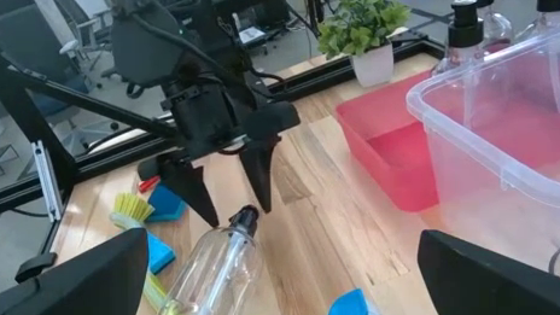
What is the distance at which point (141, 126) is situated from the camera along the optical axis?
0.73m

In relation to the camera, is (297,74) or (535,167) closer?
(535,167)

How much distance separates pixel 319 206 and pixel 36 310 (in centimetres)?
41.9

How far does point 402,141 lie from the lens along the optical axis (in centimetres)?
56.7

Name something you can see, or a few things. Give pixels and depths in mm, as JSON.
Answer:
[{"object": "black cap", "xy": [246, 220], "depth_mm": 425}]

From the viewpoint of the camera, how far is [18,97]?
0.65 meters

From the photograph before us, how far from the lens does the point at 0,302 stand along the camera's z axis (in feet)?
0.20

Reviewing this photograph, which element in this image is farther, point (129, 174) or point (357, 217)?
point (129, 174)

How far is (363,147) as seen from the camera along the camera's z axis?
46.8cm

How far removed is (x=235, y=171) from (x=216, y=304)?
290 millimetres

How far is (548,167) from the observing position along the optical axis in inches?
17.30

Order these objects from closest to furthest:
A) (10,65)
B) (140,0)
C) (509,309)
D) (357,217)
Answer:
1. (509,309)
2. (140,0)
3. (357,217)
4. (10,65)

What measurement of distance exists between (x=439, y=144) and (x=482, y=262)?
0.907 ft

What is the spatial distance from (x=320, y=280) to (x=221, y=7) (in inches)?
42.11

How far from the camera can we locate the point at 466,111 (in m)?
0.38

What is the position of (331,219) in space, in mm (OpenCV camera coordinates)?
(57, 70, 446)

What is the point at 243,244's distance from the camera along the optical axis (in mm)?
397

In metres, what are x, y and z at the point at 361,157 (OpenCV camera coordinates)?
(0.101, 0.001, 0.504)
